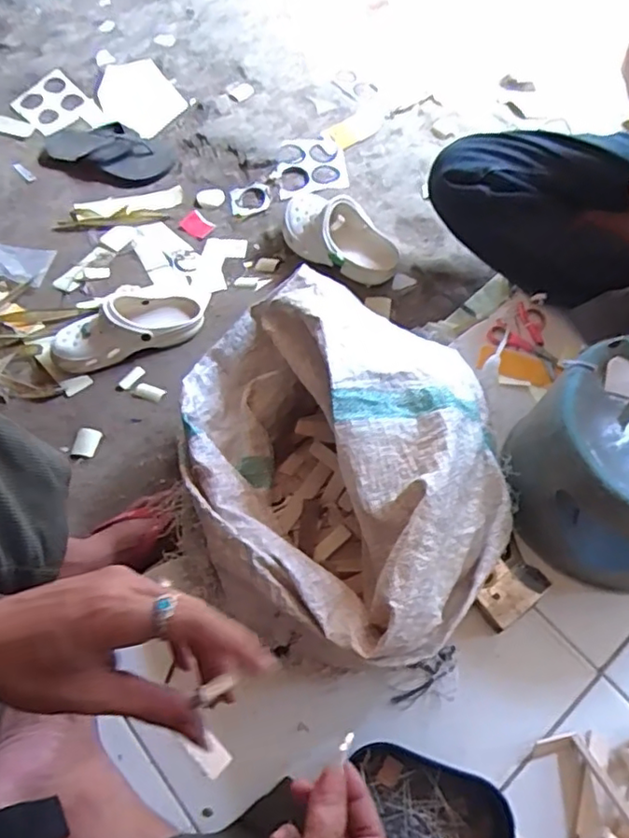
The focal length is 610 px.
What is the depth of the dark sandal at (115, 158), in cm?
123.2
